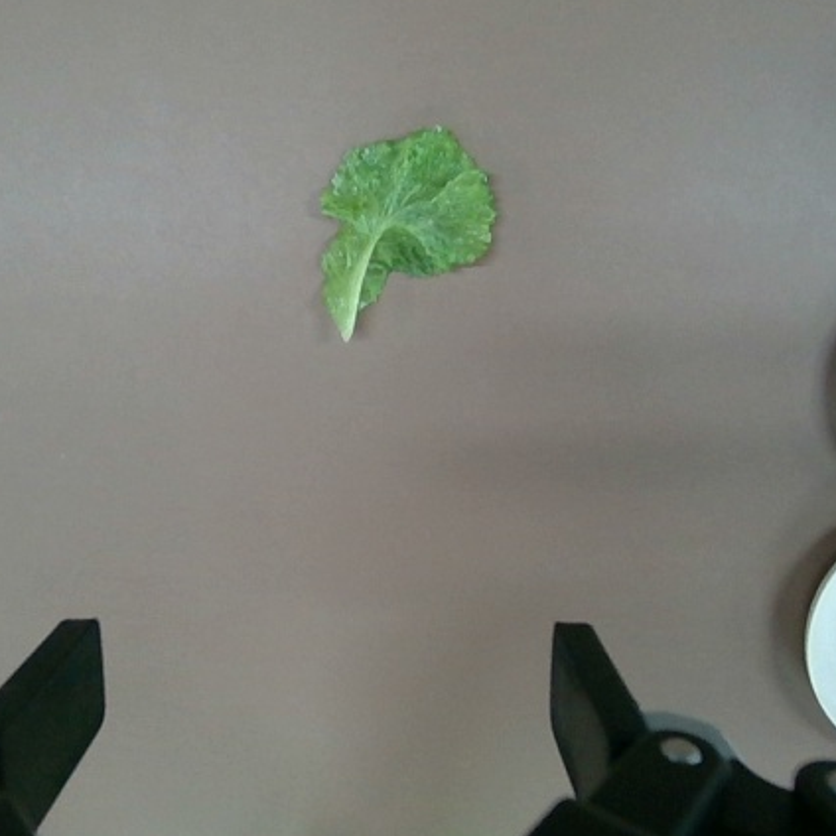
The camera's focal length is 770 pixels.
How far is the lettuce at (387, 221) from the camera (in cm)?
58.7
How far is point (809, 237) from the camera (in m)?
0.594
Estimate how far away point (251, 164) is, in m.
0.592
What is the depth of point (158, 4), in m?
0.576
